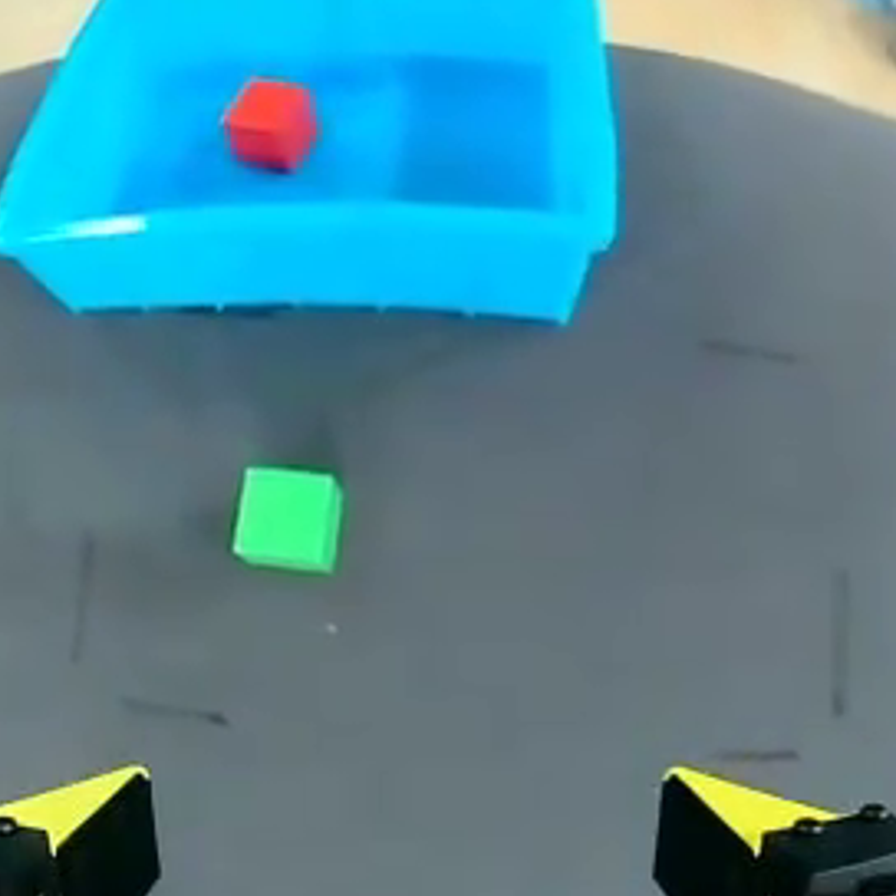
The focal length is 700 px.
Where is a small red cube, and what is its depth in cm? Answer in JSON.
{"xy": [275, 126], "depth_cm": 25.1}
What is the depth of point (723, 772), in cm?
23.4
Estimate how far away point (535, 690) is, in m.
0.243
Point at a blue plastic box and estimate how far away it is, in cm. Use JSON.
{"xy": [456, 176], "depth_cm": 27.6}
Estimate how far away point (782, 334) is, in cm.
26.2
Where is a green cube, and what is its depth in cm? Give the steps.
Location: (288, 522)
Endpoints: (239, 513), (337, 525)
Size in the image = sqrt((337 - 239)**2 + (525 - 513)**2) = 99 px
Physical size ~ 3.4 cm
Depth = focal length * physical size / size in the image = 700 * 3.4 / 99 = 24.0 cm
